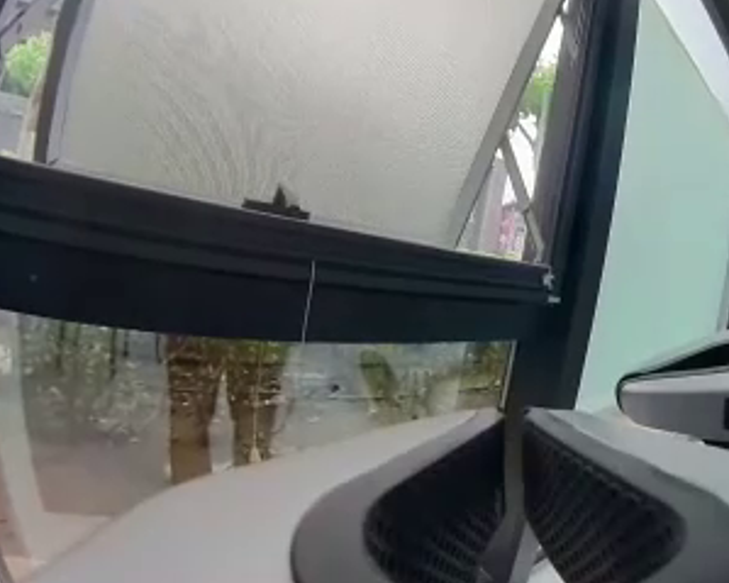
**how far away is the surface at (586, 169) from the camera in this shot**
Roughly 54.1 centimetres

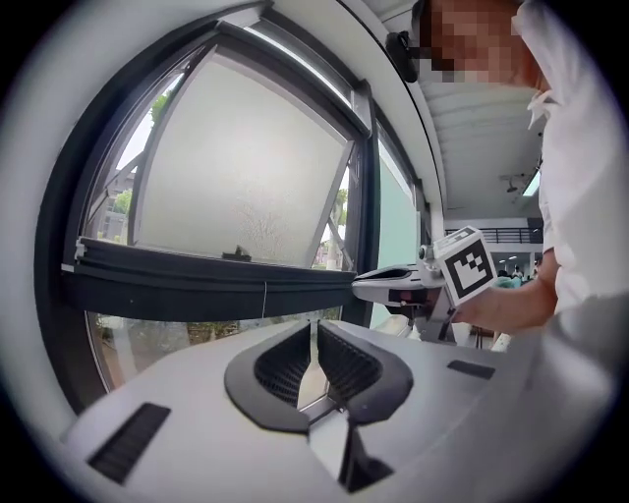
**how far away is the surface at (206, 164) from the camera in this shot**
Roughly 41.5 centimetres

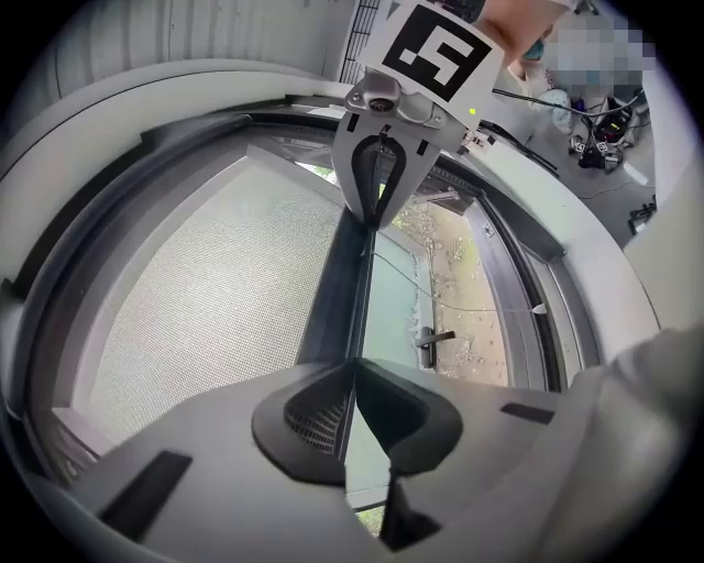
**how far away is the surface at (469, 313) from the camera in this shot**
Roughly 131.1 centimetres

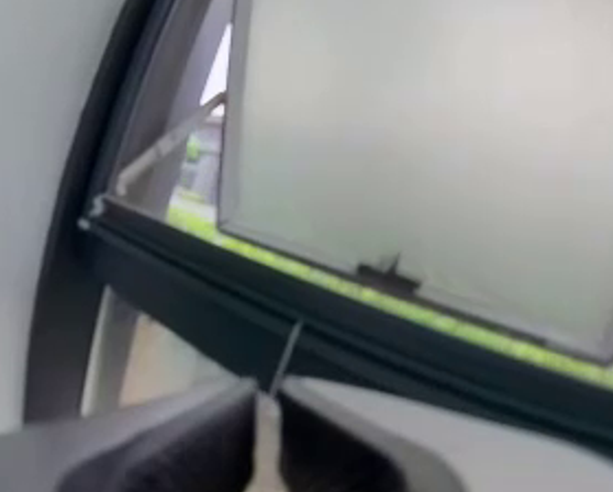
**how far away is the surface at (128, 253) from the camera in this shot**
Roughly 41.4 centimetres

